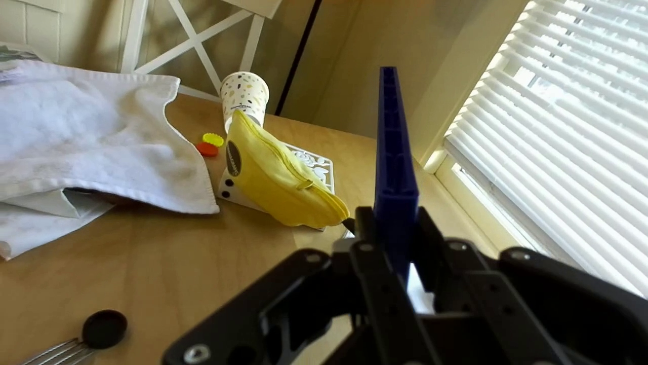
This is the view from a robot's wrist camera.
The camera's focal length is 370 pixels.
Relative to the camera, the surface at (208,213) sits at a depth of 44.3 centimeters.
Relative to the camera, the surface at (588,96) sits at a depth of 61.9 centimeters.
Relative to the camera, the surface at (392,122) sits at a depth of 17.6 centimeters.
Relative to the camera, the surface at (7,105) sits at a depth of 40.7 centimeters.
Relative to the camera, the surface at (36,329) sits at a depth of 28.1 centimeters.
Relative to the camera, the surface at (276,54) sits at a depth of 132.3 centimeters.
The estimated depth of the surface at (464,158) from the camera is 82.4 centimeters.
